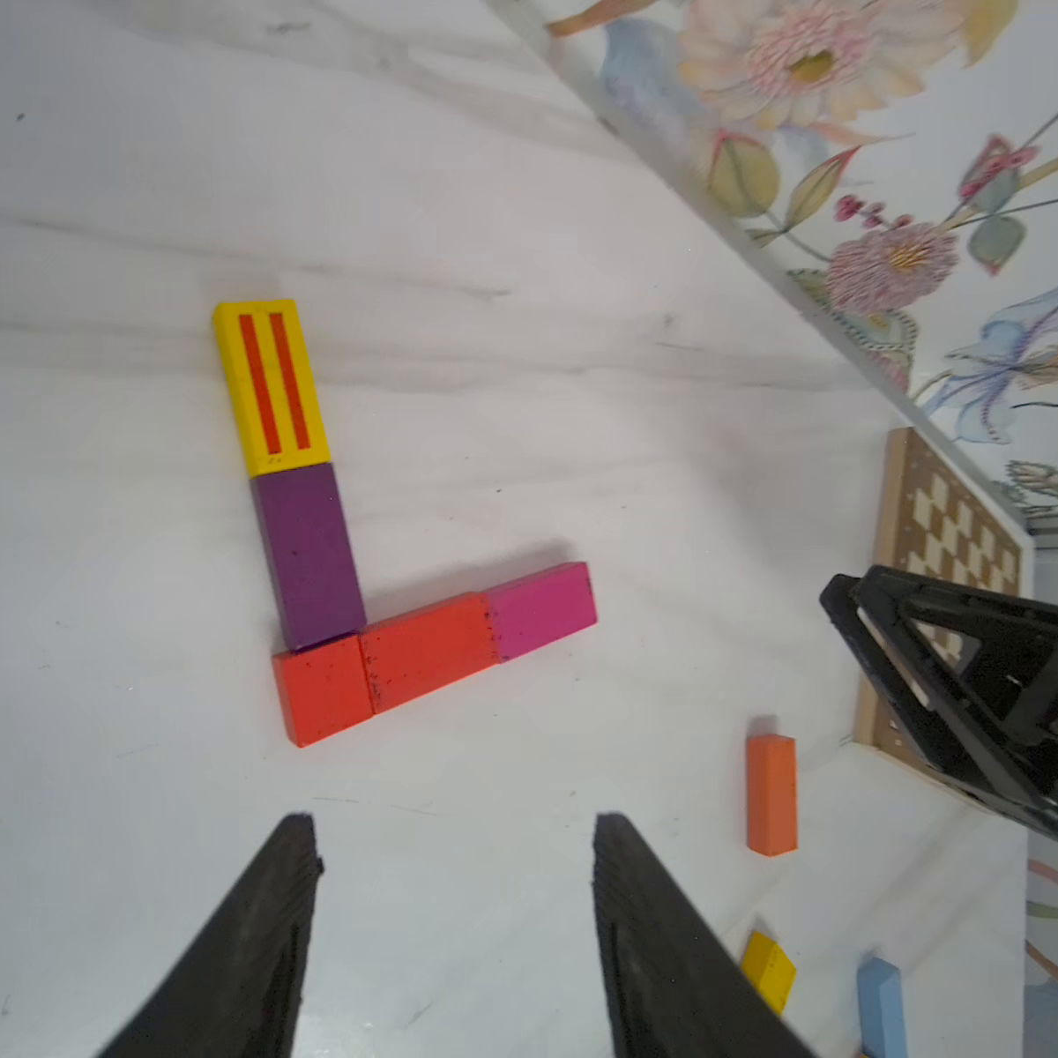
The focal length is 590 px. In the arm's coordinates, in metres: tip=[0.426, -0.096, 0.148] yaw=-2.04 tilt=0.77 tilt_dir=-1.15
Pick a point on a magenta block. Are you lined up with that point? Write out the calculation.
Magenta block: pixel (540, 610)
Where the gripper would land if lowered vertically: (256, 702)
Offset right in the picture: about 0.119 m
Offset up in the picture: about 0.028 m
Picture right, in the arm's axes = (cos(yaw), sin(yaw)) = (cos(-2.04), sin(-2.04)) = (-0.452, -0.892)
Picture up, in the arm's axes = (-sin(yaw), cos(yaw)) = (0.892, -0.452)
Move = offset right * picture right + offset up * picture up = 0.119 * (-0.452, -0.892) + 0.028 * (0.892, -0.452) = (-0.029, -0.119) m
New position = tip + move = (0.426, -0.096) + (-0.029, -0.119) = (0.397, -0.215) m
Length of the move = sqrt((-0.029)^2 + (-0.119)^2) = 0.122 m
Lined up (within 0.02 m)? 0.122 >= 0.02, so no
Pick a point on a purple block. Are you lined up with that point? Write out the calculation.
Purple block: pixel (307, 554)
Where the gripper would land if lowered vertically: (256, 702)
Offset right in the picture: about 0.013 m
Offset up in the picture: about 0.050 m
Picture right, in the arm's axes = (cos(yaw), sin(yaw)) = (cos(-2.04), sin(-2.04)) = (-0.452, -0.892)
Picture up, in the arm's axes = (-sin(yaw), cos(yaw)) = (0.892, -0.452)
Move = offset right * picture right + offset up * picture up = 0.013 * (-0.452, -0.892) + 0.050 * (0.892, -0.452) = (0.039, -0.034) m
New position = tip + move = (0.426, -0.096) + (0.039, -0.034) = (0.465, -0.130) m
Length of the move = sqrt(0.039^2 + (-0.034)^2) = 0.052 m
Lined up (within 0.02 m)? 0.052 >= 0.02, so no
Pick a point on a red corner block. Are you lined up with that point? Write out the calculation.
Red corner block: pixel (322, 688)
Where the gripper would land if lowered vertically: (256, 702)
Offset right in the picture: about 0.020 m
Offset up in the picture: about 0.005 m
Picture right, in the arm's axes = (cos(yaw), sin(yaw)) = (cos(-2.04), sin(-2.04)) = (-0.452, -0.892)
Picture up, in the arm's axes = (-sin(yaw), cos(yaw)) = (0.892, -0.452)
Move = offset right * picture right + offset up * picture up = 0.020 * (-0.452, -0.892) + 0.005 * (0.892, -0.452) = (-0.005, -0.020) m
New position = tip + move = (0.426, -0.096) + (-0.005, -0.020) = (0.421, -0.116) m
Length of the move = sqrt((-0.005)^2 + (-0.020)^2) = 0.021 m
Lined up (within 0.02 m)? 0.021 >= 0.02, so no
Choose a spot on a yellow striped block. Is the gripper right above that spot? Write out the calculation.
Yellow striped block: pixel (269, 385)
Where the gripper would land if lowered vertically: (256, 702)
Offset right in the picture: about -0.002 m
Offset up in the picture: about 0.106 m
Picture right, in the arm's axes = (cos(yaw), sin(yaw)) = (cos(-2.04), sin(-2.04)) = (-0.452, -0.892)
Picture up, in the arm's axes = (-sin(yaw), cos(yaw)) = (0.892, -0.452)
Move = offset right * picture right + offset up * picture up = -0.002 * (-0.452, -0.892) + 0.106 * (0.892, -0.452) = (0.095, -0.046) m
New position = tip + move = (0.426, -0.096) + (0.095, -0.046) = (0.521, -0.142) m
Length of the move = sqrt(0.095^2 + (-0.046)^2) = 0.106 m
Lined up (within 0.02 m)? 0.106 >= 0.02, so no
